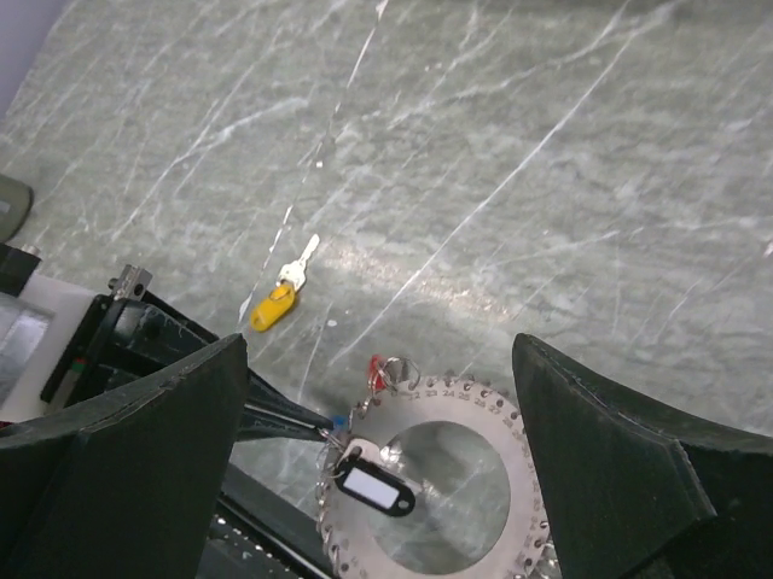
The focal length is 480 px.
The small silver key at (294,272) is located 26 cm from the end effector's fingertips.
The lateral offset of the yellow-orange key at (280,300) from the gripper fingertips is 9 cm to the left.
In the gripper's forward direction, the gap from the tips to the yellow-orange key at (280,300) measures 16 cm.
